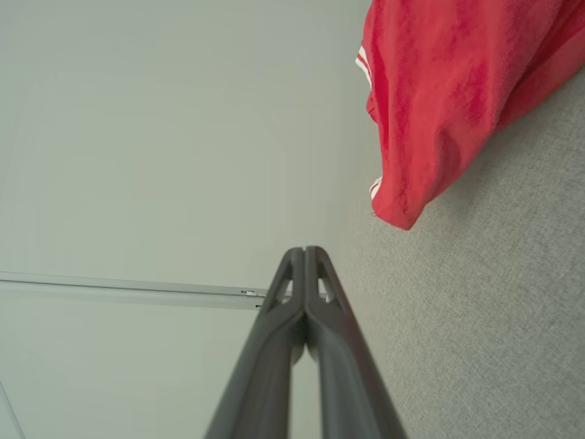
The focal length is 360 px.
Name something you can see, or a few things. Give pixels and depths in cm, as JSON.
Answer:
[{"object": "garment", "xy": [451, 78], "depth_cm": 15.5}]

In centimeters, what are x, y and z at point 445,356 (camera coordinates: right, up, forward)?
(9.0, -8.0, 20.4)

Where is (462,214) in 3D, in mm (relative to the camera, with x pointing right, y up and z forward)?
(96, 3, 199)

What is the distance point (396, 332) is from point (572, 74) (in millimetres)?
187

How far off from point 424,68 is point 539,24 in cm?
5.1

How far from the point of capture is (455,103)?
0.512 feet

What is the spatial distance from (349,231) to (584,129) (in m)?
0.259

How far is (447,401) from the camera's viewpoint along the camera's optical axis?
0.661 ft

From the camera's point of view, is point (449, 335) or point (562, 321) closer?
point (562, 321)

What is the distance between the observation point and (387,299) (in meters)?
0.274

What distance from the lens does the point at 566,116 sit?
143 mm

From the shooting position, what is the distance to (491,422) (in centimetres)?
17.3

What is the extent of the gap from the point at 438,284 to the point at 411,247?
0.038 m

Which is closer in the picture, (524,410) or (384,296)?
(524,410)

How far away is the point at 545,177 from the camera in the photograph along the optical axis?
0.152 m

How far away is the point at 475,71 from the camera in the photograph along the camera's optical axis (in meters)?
0.145

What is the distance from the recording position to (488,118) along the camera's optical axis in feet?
0.496

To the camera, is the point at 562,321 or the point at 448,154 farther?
the point at 448,154
